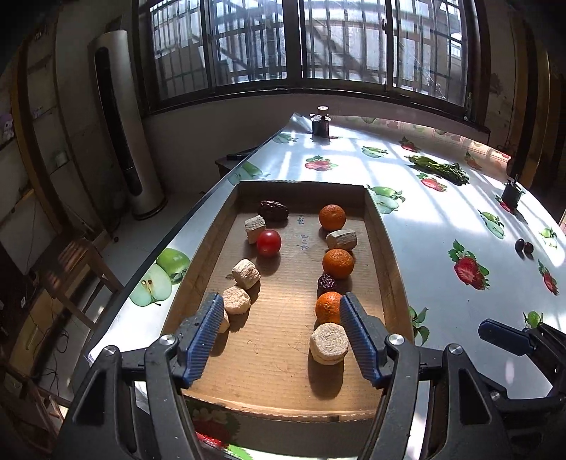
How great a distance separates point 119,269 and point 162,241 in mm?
1414

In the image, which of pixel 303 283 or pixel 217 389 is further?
pixel 303 283

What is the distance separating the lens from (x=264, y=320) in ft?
0.647

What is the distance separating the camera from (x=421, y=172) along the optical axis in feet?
1.443

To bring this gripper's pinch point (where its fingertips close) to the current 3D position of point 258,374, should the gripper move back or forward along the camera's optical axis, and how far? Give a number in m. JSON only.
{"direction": "forward", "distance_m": 0.028}

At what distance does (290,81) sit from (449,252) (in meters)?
1.437

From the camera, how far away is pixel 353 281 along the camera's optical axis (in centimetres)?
22.6

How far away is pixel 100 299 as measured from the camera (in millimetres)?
1028

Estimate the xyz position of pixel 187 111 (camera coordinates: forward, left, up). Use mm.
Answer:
(1334, 720, 965)

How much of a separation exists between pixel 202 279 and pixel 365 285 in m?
0.179

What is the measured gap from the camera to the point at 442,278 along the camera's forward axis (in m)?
0.217

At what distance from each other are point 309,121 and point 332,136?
0.384 ft

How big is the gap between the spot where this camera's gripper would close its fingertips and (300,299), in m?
0.089

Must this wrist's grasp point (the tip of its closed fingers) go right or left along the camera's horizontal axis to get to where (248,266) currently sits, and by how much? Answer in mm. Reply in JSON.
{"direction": "left", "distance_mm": 33}

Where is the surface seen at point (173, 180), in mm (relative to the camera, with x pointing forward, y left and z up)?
(1814, 1020, 546)

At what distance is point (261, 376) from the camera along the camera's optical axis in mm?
157

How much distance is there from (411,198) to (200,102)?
5.085 ft

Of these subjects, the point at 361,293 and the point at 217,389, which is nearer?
the point at 217,389

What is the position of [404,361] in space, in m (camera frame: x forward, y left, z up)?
(0.059, -0.043, -0.044)

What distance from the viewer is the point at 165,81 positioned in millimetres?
1358

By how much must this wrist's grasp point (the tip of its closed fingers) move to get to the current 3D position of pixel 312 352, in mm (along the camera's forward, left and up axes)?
(26, -25, -57)

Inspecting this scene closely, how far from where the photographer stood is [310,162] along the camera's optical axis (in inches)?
18.59

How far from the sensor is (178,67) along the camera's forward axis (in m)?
1.259

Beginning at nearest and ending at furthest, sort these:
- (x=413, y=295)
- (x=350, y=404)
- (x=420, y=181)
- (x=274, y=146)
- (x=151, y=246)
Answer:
1. (x=350, y=404)
2. (x=413, y=295)
3. (x=420, y=181)
4. (x=274, y=146)
5. (x=151, y=246)

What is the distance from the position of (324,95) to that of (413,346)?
4.490ft

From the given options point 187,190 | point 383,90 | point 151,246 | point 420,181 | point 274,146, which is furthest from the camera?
point 187,190

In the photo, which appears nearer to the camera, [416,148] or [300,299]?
[300,299]
